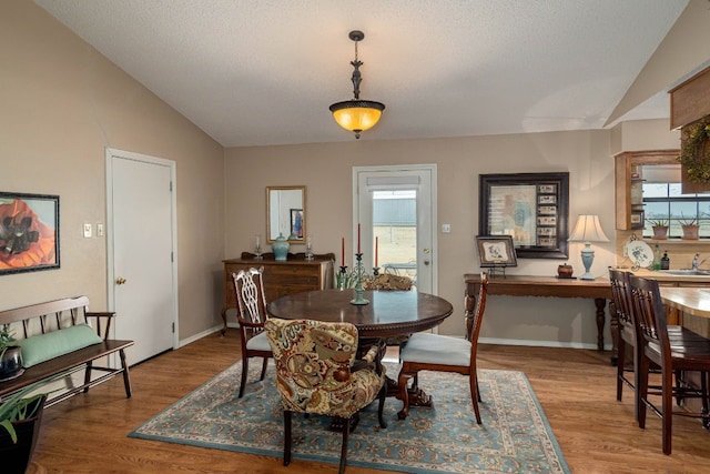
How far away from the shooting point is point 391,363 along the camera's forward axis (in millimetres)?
4137

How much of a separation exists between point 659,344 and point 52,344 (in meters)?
3.86

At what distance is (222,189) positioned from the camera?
18.5 feet

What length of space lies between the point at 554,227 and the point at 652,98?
1534 mm

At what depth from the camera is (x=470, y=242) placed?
4945 mm

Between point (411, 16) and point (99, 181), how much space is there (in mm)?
2845

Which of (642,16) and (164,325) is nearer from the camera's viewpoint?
(642,16)

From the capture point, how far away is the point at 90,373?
11.8 ft

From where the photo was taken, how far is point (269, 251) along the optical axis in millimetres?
5527

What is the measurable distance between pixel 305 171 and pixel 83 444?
140 inches

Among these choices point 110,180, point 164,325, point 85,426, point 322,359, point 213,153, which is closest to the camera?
point 322,359

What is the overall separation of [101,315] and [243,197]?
2.51m

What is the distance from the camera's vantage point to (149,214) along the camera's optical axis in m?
4.34

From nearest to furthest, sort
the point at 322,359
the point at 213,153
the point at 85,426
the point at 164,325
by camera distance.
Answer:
the point at 322,359 → the point at 85,426 → the point at 164,325 → the point at 213,153

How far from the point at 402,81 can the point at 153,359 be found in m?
3.55

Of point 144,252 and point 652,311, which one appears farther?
point 144,252

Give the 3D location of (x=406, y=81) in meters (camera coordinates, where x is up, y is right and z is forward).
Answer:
(1.39, 0.46, 3.99)

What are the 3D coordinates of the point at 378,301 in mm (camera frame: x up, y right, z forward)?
(-478, 177, 3305)

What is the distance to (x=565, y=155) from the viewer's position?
185 inches

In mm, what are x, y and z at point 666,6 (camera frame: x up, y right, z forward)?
(1561, 2105, 3012)

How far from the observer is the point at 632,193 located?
4.39 meters

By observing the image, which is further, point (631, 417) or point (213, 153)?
point (213, 153)

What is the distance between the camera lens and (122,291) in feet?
13.3
